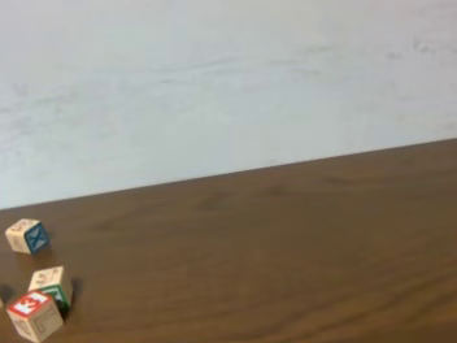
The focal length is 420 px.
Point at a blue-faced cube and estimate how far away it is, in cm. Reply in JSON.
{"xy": [27, 238], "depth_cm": 47.9}
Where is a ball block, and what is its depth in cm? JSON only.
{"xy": [37, 318], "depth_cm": 35.3}
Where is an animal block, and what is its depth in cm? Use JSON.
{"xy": [51, 281], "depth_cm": 38.2}
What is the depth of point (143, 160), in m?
0.587
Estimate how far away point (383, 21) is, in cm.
52.9
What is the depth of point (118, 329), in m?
0.363
